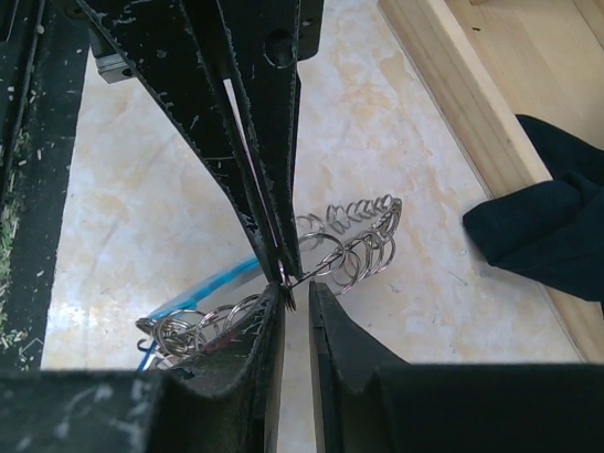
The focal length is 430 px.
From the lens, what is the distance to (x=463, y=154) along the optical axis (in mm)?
367

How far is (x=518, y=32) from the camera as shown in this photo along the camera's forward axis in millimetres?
417

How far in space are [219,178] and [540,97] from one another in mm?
388

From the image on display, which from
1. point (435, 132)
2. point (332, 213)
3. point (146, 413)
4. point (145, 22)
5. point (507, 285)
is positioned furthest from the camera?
point (435, 132)

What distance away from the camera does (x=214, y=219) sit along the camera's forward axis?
0.993ft

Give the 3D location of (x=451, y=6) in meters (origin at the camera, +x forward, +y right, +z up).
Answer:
(0.405, 0.141, 0.208)

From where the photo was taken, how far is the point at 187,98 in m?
0.106

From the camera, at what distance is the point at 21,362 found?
26.4 centimetres

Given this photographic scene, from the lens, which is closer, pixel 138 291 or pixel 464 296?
pixel 138 291

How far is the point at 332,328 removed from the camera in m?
0.101

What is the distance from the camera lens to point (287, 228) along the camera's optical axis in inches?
5.38

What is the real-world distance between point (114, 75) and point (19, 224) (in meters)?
0.187

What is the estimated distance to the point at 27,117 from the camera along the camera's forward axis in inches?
12.09

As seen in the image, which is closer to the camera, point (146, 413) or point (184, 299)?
point (146, 413)

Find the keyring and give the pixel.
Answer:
(343, 246)

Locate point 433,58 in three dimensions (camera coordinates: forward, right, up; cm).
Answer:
(35.5, 10.8, 13.9)

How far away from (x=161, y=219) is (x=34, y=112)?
125 millimetres

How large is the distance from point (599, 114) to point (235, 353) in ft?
1.518
